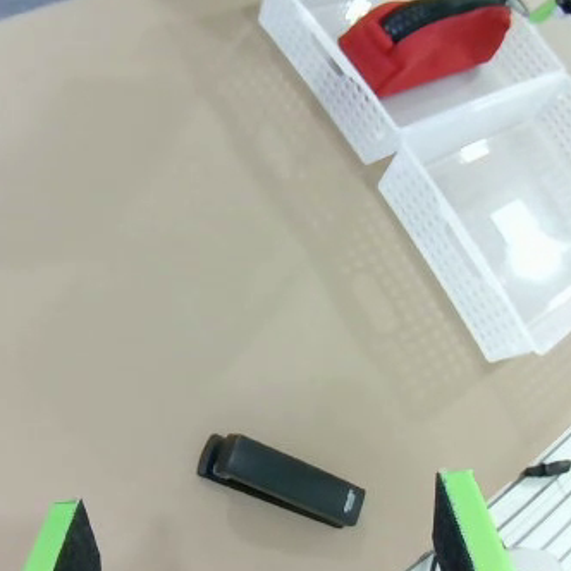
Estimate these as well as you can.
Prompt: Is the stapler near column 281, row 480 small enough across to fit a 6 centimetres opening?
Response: Yes

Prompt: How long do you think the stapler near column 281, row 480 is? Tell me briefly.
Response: Best guess, 12.2 centimetres.

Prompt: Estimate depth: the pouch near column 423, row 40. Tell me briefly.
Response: Approximately 52.0 centimetres.

